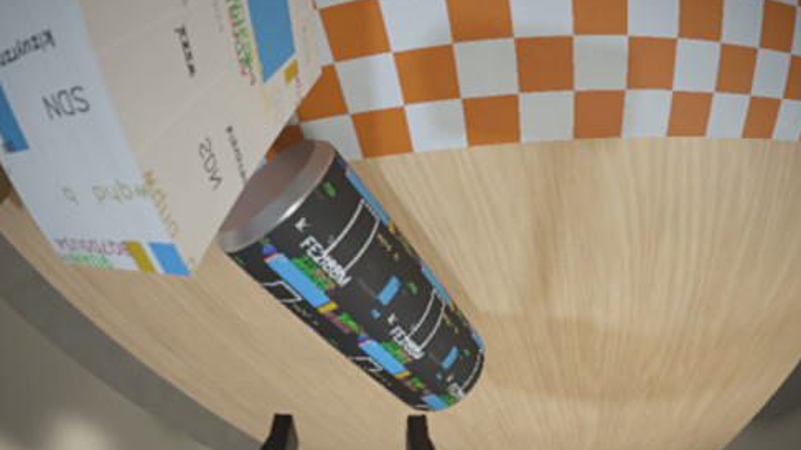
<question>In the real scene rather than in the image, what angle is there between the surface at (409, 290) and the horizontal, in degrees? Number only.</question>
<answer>66</answer>
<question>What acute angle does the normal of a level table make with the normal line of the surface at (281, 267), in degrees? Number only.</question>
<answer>7</answer>
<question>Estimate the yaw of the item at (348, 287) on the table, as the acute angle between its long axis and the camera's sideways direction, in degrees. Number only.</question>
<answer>59</answer>
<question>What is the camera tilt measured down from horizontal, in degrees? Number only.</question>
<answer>49</answer>
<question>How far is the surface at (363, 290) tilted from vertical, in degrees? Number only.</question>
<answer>51</answer>
